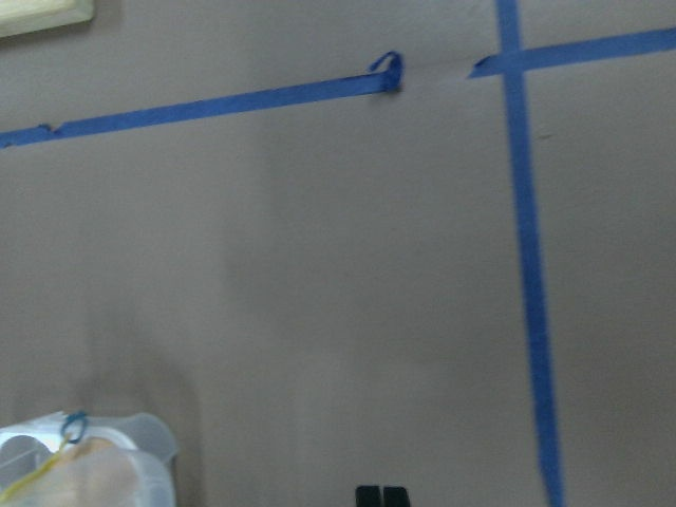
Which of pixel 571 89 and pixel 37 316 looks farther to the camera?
pixel 37 316

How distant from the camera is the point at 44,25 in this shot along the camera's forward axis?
294 millimetres

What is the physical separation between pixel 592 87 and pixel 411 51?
3.44 inches

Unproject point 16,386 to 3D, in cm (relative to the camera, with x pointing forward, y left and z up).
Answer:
(30.4, 20.2, -8.4)

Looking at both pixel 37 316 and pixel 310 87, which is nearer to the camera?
pixel 310 87

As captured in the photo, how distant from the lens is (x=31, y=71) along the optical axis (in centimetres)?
30.1

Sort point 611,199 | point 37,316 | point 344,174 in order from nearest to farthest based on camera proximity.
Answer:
point 611,199
point 344,174
point 37,316

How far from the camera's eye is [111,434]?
0.824 feet

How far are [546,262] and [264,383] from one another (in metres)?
0.158

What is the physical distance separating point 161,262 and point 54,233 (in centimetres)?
7.6

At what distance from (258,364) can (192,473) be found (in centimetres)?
7.4

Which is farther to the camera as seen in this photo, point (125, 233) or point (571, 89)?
point (125, 233)

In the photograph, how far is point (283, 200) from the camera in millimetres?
264

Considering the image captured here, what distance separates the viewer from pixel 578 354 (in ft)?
0.750

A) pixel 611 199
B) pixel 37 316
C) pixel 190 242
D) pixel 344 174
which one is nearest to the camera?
pixel 611 199

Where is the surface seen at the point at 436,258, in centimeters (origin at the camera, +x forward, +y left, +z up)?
(24.5, -4.9, -0.3)

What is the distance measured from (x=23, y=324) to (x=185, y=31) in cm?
20.4

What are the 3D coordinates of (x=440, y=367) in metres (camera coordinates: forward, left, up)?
(0.244, -0.051, -0.058)

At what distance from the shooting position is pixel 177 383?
278mm

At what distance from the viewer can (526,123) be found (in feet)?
0.768

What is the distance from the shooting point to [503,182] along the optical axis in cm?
23.8

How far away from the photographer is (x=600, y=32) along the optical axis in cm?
22.6
